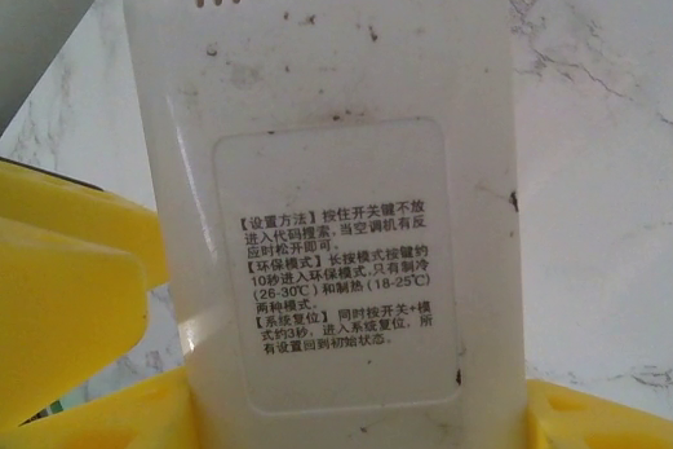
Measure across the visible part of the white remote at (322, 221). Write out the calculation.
Actual size ≈ 5.1 cm
Edges: (163, 230), (517, 212)
Apparent size = √((517 - 163)² + (230 - 212)²) = 354 px
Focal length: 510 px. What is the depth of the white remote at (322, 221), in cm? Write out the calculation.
Depth = focal length · actual size / apparent size = 510 · 5.1 / 354 = 7.3 cm
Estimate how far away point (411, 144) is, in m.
0.070
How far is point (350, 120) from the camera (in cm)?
6.9
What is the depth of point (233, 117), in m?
0.069
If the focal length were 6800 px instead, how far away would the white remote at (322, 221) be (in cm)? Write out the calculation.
Depth = focal length · actual size / apparent size = 6800 · 5.1 / 354 = 98.0 cm
